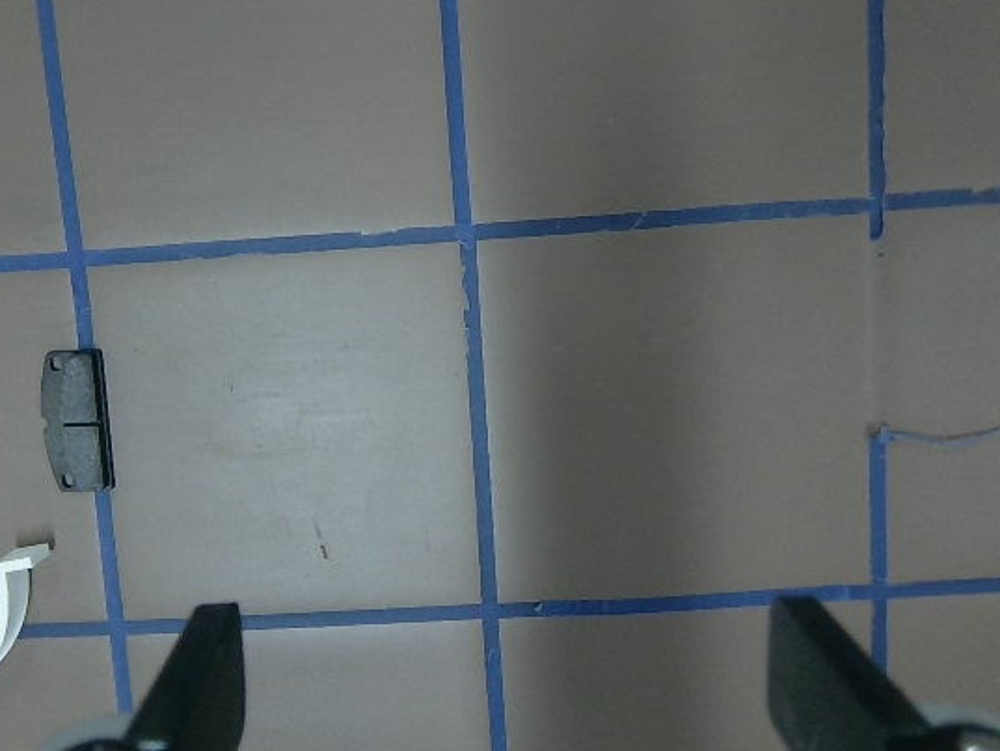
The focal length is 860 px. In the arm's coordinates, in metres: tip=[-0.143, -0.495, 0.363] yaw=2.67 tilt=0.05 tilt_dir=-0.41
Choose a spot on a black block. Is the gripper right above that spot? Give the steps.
Black block: pixel (79, 418)
Going straight down, the gripper lands at: (482, 335)
Offset right in the picture: about -0.250 m
Offset up in the picture: about -0.050 m
Picture right, in the arm's axes = (cos(yaw), sin(yaw)) = (cos(2.67), sin(2.67)) = (-0.891, 0.454)
Picture up, in the arm's axes = (-sin(yaw), cos(yaw)) = (-0.454, -0.891)
Move = offset right * picture right + offset up * picture up = -0.250 * (-0.891, 0.454) + (-0.050) * (-0.454, -0.891) = (0.245, -0.069) m
New position = tip + move = (-0.143, -0.495) + (0.245, -0.069) = (0.102, -0.564) m
Length of the move = sqrt(0.245^2 + (-0.069)^2) = 0.255 m
Lined up (within 0.02 m)? 0.255 >= 0.02, so no
